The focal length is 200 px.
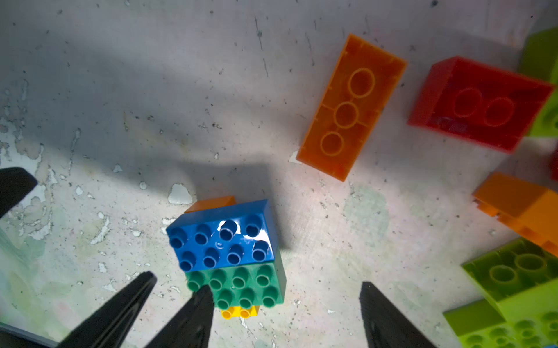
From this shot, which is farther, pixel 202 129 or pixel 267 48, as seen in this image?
pixel 202 129

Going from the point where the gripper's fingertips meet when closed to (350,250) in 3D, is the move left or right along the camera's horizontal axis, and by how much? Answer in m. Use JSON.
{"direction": "right", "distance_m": 0.054}

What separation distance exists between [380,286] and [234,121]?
17.0 centimetres

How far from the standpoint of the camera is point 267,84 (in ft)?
0.42

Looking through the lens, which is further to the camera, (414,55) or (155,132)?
(155,132)

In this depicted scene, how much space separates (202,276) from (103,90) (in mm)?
147

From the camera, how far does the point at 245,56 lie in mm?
126

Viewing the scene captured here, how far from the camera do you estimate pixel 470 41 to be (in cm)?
11.0

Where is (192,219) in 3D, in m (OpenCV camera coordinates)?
(-0.057, 0.024, 0.125)

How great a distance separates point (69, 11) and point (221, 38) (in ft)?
0.35

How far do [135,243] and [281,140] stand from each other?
0.17 metres

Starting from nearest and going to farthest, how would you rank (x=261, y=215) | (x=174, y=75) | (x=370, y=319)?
(x=370, y=319), (x=261, y=215), (x=174, y=75)

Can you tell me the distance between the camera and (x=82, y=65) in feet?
0.47

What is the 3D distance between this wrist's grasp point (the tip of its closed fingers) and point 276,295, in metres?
0.04

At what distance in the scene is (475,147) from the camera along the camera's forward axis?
125mm

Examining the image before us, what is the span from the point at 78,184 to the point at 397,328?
24.8 cm

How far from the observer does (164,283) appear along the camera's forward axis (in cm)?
19.4

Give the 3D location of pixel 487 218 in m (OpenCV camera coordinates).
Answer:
(0.144, 0.025, 0.137)

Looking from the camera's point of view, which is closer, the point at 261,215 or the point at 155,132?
the point at 261,215

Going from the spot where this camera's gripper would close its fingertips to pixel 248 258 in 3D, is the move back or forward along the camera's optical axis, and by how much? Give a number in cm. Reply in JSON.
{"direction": "forward", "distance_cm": 2.4}

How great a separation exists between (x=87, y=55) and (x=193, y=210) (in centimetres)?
12.8

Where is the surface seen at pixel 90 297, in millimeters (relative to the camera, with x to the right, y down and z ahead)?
(-211, 122, 216)

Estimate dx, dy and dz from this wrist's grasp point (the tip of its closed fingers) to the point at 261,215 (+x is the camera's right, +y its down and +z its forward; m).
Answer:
(-0.012, -0.032, 0.017)

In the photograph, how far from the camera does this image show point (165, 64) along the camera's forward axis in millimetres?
134

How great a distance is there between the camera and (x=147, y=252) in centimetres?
18.6

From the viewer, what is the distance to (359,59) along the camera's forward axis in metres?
0.10

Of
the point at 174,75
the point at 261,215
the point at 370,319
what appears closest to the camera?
the point at 370,319
